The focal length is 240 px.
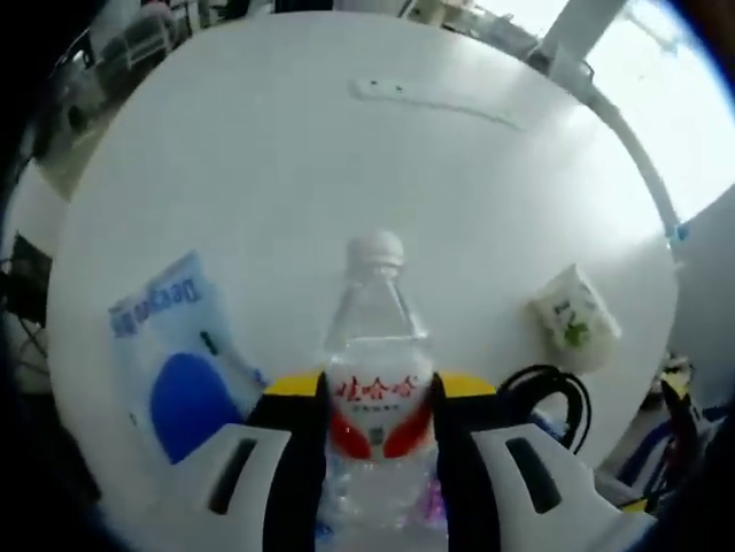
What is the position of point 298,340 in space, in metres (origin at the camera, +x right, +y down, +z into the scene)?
(-0.049, 0.044, 0.143)

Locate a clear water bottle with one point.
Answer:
[377,380]

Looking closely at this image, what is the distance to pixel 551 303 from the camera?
0.16 metres

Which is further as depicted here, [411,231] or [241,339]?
[411,231]

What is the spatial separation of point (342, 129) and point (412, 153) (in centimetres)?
7.2

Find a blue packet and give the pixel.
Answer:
(172, 351)

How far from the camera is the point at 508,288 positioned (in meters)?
0.19

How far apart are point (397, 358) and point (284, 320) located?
0.286ft

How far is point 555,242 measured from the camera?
226 millimetres

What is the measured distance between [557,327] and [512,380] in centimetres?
5.9

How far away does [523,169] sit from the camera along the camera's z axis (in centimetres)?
25.5

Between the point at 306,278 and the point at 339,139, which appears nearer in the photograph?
the point at 306,278

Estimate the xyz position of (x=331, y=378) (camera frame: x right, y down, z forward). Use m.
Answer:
(-0.019, 0.046, 0.094)

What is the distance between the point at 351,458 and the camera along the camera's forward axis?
0.289 feet

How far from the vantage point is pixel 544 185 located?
0.26 metres

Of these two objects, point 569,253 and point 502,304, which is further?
point 569,253

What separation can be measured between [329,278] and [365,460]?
11.3cm

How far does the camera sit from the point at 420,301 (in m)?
0.17

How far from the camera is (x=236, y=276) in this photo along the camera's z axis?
146 millimetres
